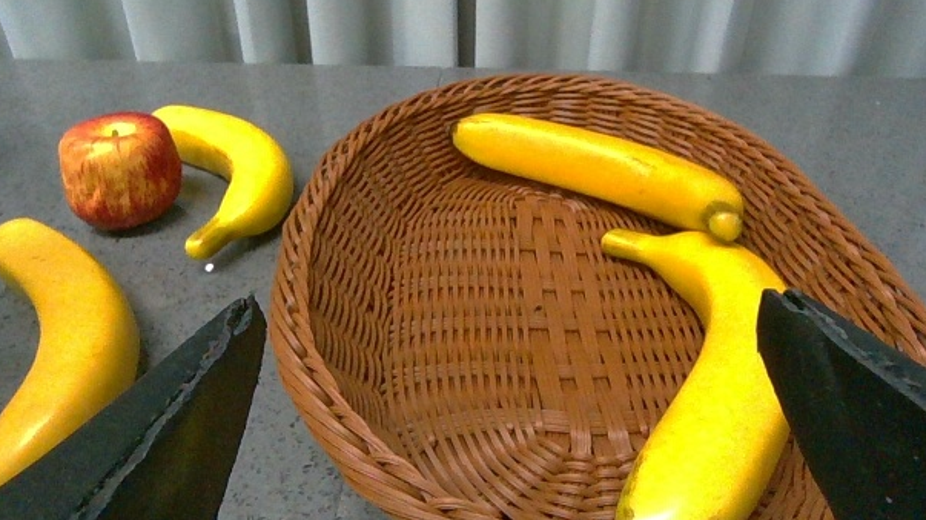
Q: From the wrist camera's point of view, how high or low is the apple basket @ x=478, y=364 relative to the gripper's aim? Use cm. Answer in JSON. Positive means down.
A: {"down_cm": 14.4}
Q: tcp to the apple basket along the approach axis, how far
Use cm. Answer in JSON.
A: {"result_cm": 12.0}
Q: How far does the camera sit from the red apple? Use cm. Answer in JSON.
A: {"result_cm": 35.7}
